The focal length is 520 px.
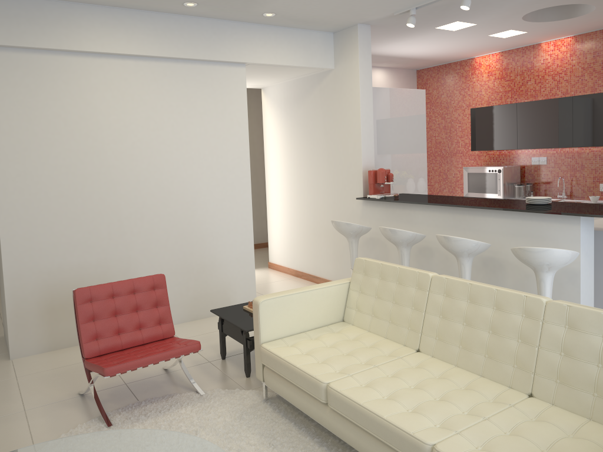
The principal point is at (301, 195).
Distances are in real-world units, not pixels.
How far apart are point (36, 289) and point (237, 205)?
2134 millimetres

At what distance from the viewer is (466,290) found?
3108 millimetres

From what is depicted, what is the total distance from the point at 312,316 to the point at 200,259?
2.14m

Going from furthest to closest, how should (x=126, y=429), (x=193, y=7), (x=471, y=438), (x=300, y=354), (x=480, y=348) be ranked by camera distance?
(x=193, y=7) → (x=300, y=354) → (x=480, y=348) → (x=126, y=429) → (x=471, y=438)

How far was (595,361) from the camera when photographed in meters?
2.44

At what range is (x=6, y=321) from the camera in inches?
187

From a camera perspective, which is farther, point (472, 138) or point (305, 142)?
point (472, 138)

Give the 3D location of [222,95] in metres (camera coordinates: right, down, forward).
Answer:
(-0.86, -1.08, 5.66)

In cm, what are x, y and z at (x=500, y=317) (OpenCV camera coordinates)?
(110, 68, 289)

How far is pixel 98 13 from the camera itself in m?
4.86

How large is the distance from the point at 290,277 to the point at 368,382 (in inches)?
178

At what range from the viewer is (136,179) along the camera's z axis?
520 cm

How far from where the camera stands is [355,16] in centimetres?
563

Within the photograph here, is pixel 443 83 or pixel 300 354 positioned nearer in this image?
pixel 300 354

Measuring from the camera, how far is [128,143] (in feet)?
16.9

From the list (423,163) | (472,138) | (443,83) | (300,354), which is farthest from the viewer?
(443,83)

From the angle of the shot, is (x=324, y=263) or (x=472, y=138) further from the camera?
(x=472, y=138)

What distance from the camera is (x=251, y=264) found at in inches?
234

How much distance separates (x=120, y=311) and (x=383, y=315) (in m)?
1.97

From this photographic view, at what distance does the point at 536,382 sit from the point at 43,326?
417 cm

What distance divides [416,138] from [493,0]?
6.55ft

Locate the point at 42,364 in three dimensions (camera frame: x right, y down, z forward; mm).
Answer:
(-2247, 1471, 4525)

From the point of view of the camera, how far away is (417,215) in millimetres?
5365
